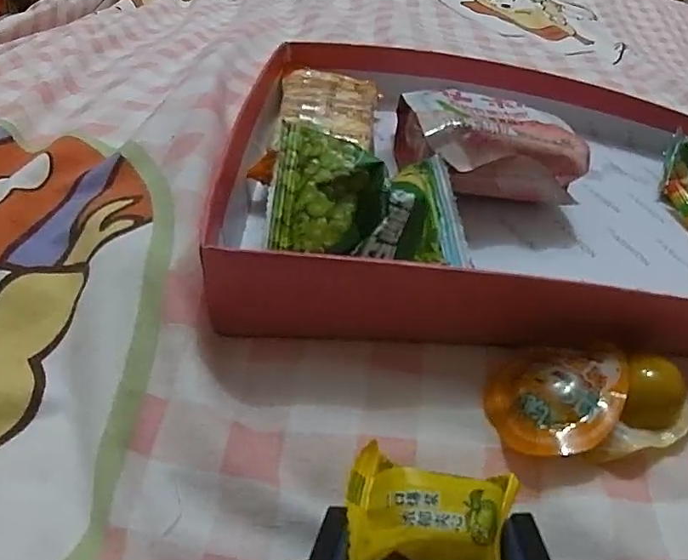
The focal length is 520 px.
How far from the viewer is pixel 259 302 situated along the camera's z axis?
0.137m

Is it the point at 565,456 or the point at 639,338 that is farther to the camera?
the point at 639,338

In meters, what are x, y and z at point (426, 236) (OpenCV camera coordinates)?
(0.024, -0.013, 0.155)

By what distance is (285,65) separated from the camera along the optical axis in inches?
9.93

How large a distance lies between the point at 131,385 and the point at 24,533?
0.158 feet

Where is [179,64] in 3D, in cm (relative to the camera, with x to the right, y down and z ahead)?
(-11.6, -15.3, 32.9)

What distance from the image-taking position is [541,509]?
11.4 centimetres

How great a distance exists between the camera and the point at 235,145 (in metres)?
0.174

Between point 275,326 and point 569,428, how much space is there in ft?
0.276

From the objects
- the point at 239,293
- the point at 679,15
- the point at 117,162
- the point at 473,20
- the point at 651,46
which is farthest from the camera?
the point at 679,15

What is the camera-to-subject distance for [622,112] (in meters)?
0.266

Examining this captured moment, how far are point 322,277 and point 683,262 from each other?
0.167 m

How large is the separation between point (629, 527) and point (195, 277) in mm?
140

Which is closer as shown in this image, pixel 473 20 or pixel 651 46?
pixel 473 20

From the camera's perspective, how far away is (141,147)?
0.202 meters

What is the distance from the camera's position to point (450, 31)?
505 millimetres

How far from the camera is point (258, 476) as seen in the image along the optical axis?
0.117 m

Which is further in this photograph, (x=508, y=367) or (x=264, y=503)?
(x=508, y=367)

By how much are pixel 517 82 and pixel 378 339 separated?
0.625 feet

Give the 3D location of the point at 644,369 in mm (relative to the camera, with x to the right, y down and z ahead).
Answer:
(87, 23, 132)

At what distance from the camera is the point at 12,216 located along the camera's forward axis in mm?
172

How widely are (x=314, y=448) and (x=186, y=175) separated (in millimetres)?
110

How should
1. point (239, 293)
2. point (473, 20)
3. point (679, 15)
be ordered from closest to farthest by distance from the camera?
point (239, 293) → point (473, 20) → point (679, 15)
